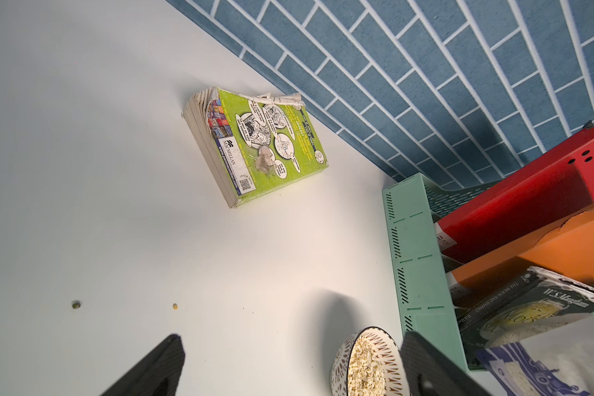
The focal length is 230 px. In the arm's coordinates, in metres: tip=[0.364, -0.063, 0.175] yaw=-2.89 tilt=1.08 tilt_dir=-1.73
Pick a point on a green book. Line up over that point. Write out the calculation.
Green book: pixel (259, 144)
Going straight down, the gripper lands at: (188, 335)
Gap right in the image: about 0.036 m
Gap up in the image: about 0.199 m
Image right, in the arm's axes = (cos(yaw), sin(yaw)) = (cos(-2.89), sin(-2.89)) = (-0.969, -0.249)
Image up, in the arm's axes = (-sin(yaw), cos(yaw)) = (0.249, -0.969)
Move = gap right * image right + gap up * image up = 0.036 * (-0.969, -0.249) + 0.199 * (0.249, -0.969) = (0.015, -0.202) m
Target = tip + move = (0.364, -0.063) + (0.015, -0.202) = (0.379, -0.265) m
Length of the move = sqrt(0.015^2 + (-0.202)^2) = 0.203 m
Lined up before the move (within 0.02 m)? 0.203 >= 0.02, so no
